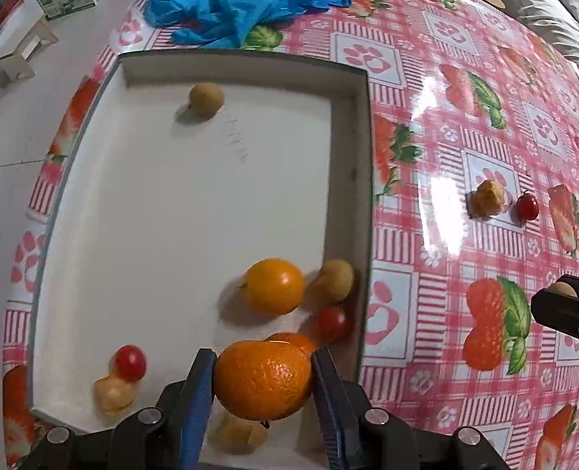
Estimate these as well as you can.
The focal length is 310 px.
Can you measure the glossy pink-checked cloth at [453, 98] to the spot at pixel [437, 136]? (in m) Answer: 0.07 m
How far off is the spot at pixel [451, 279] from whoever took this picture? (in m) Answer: 0.22 m
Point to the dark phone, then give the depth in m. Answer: I can't spot any dark phone.
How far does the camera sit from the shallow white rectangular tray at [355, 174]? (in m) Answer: 0.23 m
